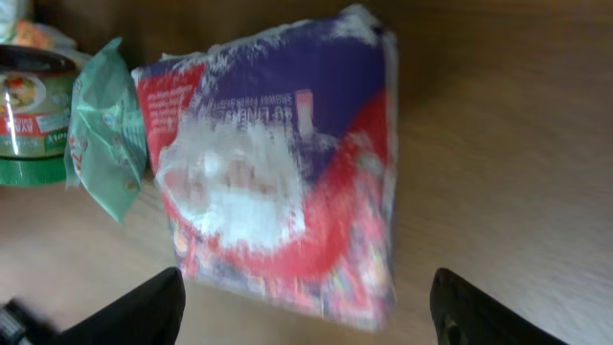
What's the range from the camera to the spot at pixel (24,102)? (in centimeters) 19.6
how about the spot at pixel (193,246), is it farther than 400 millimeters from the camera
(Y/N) N.
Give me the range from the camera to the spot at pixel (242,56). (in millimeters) 124
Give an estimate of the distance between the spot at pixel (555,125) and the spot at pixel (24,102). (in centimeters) 29.0
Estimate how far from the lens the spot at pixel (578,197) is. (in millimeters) 126
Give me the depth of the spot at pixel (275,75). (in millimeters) 117
